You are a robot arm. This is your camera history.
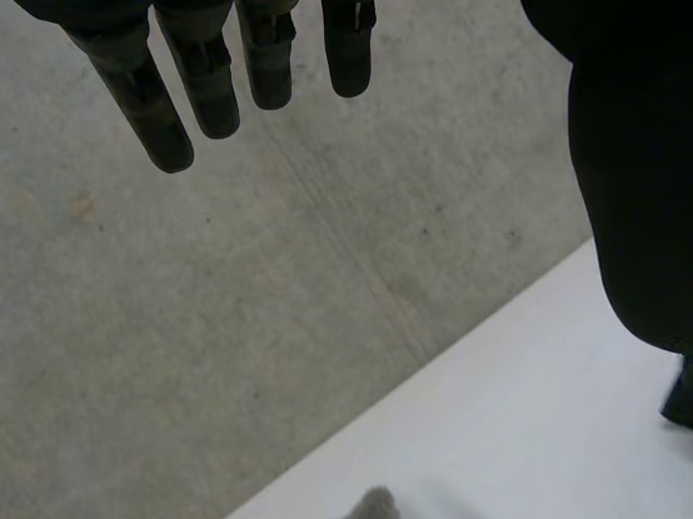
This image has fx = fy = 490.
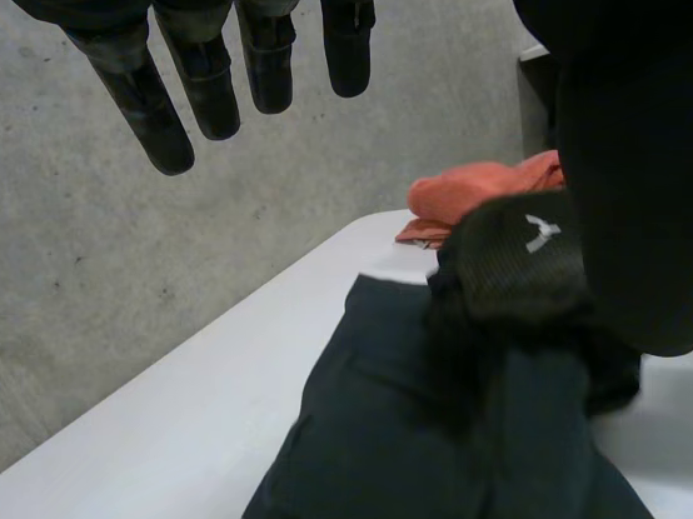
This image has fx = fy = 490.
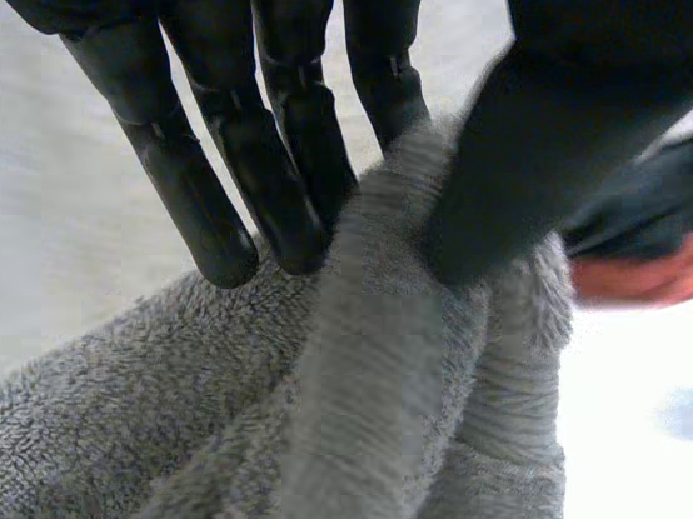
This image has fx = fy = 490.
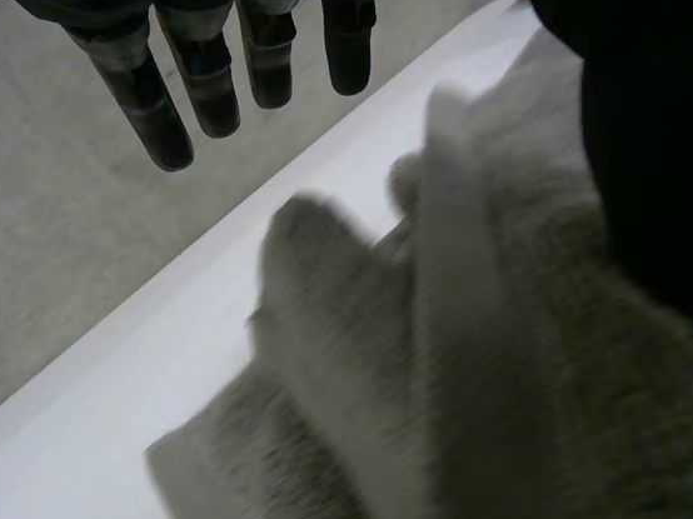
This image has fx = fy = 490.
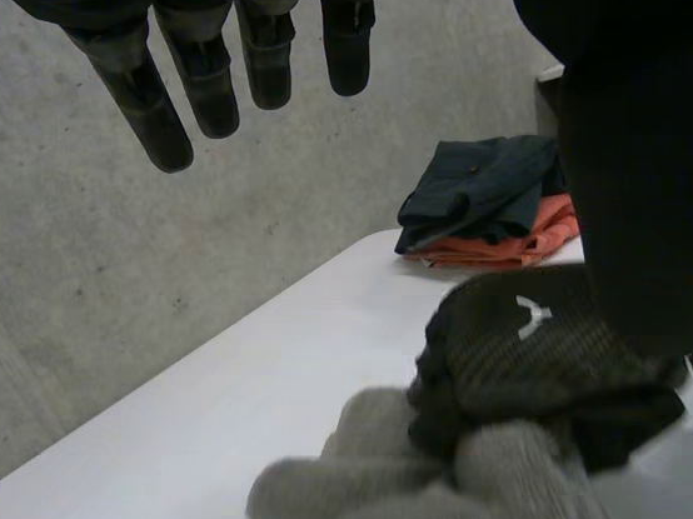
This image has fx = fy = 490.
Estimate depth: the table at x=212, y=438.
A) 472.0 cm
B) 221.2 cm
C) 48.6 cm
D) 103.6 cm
C)

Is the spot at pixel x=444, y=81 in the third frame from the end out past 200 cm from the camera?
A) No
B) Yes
A)

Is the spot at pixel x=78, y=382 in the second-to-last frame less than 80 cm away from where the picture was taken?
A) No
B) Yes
B)

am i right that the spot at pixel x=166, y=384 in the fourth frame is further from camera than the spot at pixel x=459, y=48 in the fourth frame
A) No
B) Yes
A)

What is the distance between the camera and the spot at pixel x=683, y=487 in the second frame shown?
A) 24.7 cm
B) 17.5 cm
A)

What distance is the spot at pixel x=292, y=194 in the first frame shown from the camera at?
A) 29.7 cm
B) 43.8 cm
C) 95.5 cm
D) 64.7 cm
D)

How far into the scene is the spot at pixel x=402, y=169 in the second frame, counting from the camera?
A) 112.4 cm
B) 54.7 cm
A)

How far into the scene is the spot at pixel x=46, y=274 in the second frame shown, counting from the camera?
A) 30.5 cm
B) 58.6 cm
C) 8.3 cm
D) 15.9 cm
B)

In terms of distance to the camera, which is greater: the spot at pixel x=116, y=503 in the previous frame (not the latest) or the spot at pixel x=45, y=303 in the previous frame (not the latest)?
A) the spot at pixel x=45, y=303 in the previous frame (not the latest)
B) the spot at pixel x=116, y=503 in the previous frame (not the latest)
A)

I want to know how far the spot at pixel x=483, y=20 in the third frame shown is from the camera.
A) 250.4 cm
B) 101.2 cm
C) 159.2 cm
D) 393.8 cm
B)

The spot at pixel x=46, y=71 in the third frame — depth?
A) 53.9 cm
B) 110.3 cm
A)

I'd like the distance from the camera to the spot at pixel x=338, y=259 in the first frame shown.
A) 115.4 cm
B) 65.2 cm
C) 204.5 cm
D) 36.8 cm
B)

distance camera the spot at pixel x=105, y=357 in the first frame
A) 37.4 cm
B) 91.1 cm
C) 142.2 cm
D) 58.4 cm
D)

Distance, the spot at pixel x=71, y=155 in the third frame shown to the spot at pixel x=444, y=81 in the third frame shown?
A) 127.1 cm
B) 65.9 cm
B)

